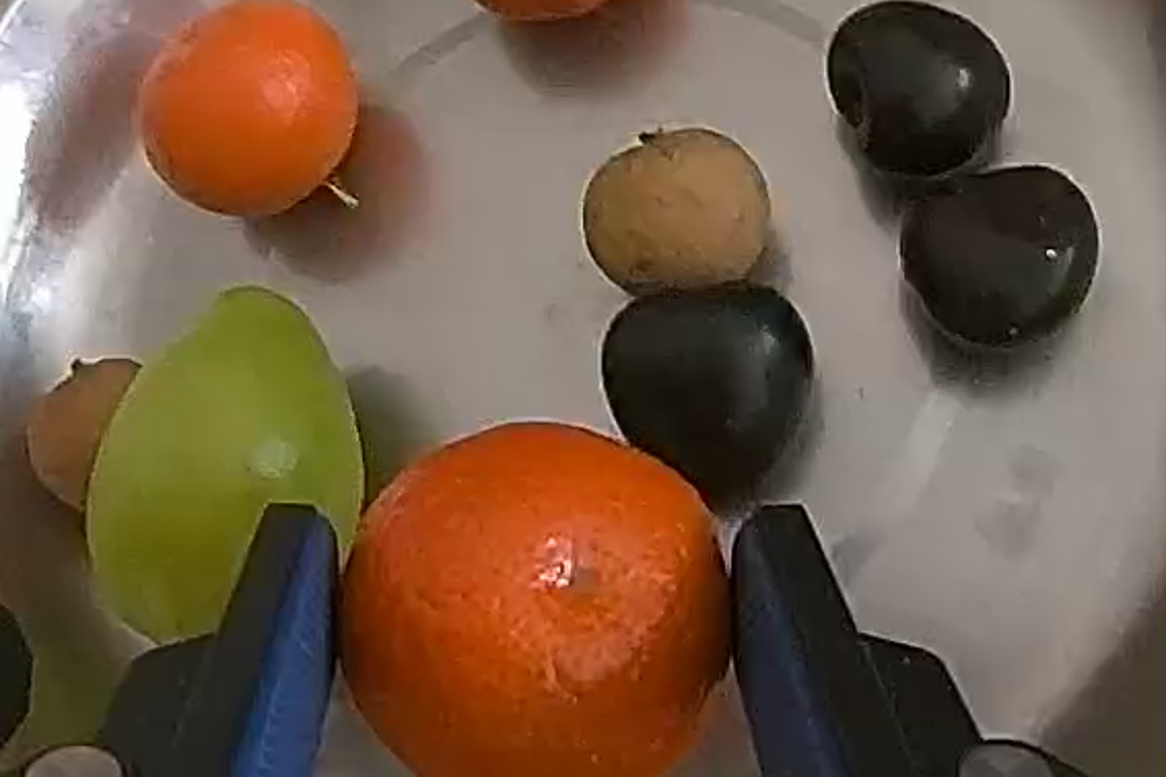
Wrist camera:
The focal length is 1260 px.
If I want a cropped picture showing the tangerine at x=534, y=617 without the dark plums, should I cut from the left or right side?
right
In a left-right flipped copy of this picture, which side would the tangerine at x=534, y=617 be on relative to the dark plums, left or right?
right
